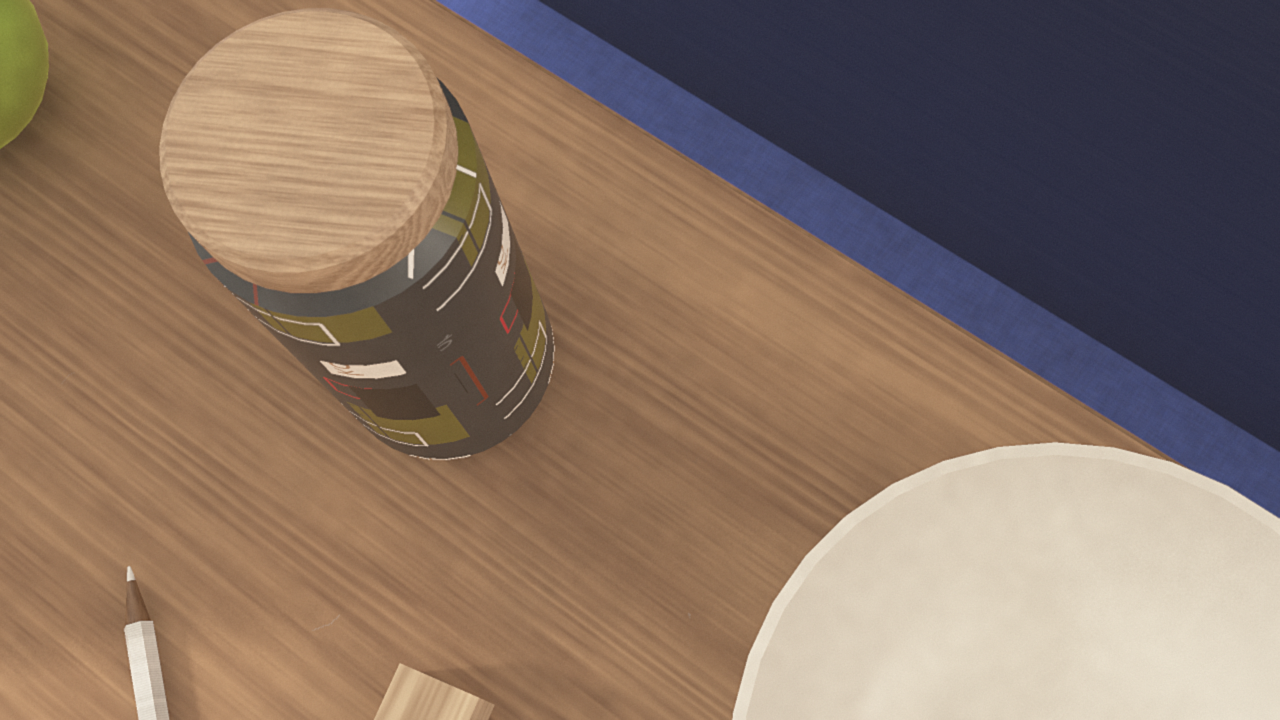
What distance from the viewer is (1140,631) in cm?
36.6

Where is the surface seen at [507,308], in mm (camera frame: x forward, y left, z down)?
(338, 31, -12)

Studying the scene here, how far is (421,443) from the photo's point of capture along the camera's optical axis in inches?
14.96

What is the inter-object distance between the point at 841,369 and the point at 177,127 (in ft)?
0.650

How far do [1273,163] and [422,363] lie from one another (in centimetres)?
56.0

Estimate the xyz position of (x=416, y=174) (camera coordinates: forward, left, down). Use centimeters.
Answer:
(27.0, 4.2, -3.5)

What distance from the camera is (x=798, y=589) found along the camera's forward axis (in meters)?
0.336

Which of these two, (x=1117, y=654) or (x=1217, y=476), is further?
(x=1217, y=476)

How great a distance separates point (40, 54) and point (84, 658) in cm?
17.6

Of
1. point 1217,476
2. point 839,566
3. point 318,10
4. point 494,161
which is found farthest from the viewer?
point 1217,476

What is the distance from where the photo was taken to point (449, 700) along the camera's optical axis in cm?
36.0

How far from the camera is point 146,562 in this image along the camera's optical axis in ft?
1.314

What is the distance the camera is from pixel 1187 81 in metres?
0.717

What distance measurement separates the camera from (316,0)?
45.2cm

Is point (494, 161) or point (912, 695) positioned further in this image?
point (494, 161)

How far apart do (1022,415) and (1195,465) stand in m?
0.674

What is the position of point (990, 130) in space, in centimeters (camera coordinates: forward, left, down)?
(87.9, -21.5, -14.1)

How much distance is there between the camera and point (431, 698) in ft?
1.184

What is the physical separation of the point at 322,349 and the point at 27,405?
158 mm

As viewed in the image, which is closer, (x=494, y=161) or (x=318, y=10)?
(x=318, y=10)

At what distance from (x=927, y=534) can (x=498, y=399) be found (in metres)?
0.114

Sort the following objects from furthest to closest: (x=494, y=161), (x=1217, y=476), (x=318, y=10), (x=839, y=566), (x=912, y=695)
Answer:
(x=1217, y=476), (x=494, y=161), (x=912, y=695), (x=839, y=566), (x=318, y=10)

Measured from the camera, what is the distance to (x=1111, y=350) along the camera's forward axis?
3.390 ft
